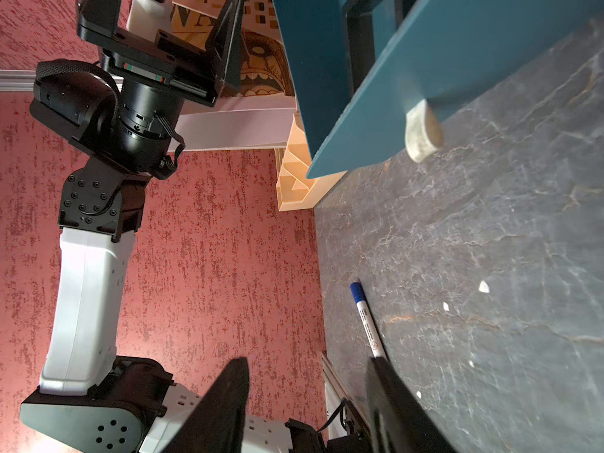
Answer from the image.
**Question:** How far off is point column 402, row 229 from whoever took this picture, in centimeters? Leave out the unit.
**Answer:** 29.5

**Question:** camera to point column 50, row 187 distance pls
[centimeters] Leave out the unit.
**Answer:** 65.1

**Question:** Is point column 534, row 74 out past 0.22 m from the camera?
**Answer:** No

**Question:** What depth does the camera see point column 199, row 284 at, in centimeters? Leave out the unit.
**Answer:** 69.3

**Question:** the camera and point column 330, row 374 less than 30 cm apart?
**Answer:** No

